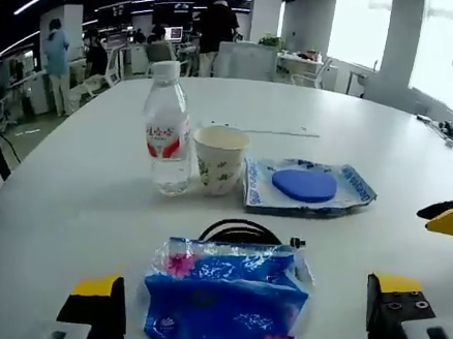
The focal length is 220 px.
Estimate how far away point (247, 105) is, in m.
0.64
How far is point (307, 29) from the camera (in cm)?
433.3
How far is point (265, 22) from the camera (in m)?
4.69
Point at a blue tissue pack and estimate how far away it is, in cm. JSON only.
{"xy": [225, 301], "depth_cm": 16.1}
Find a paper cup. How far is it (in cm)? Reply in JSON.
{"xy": [221, 174], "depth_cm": 28.0}
